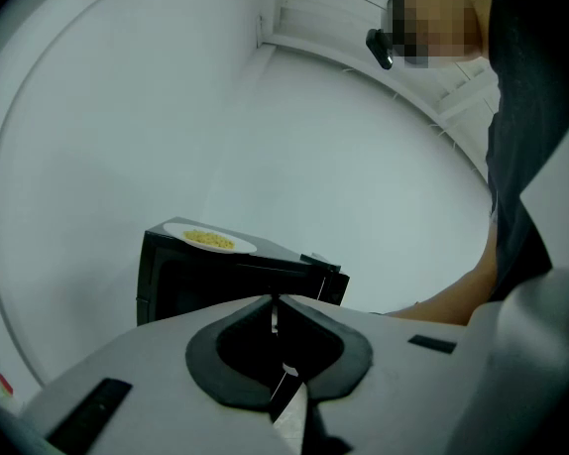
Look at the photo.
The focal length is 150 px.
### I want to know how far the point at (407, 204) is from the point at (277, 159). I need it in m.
Roughly 1.193 meters

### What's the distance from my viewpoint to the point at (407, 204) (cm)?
Roughly 112.5 centimeters

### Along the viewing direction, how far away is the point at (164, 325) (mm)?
Roughly 57 millimeters

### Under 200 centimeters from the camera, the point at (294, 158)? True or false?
True

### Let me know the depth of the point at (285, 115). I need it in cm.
Roughly 97.5 centimeters

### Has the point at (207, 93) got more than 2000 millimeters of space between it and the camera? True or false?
False

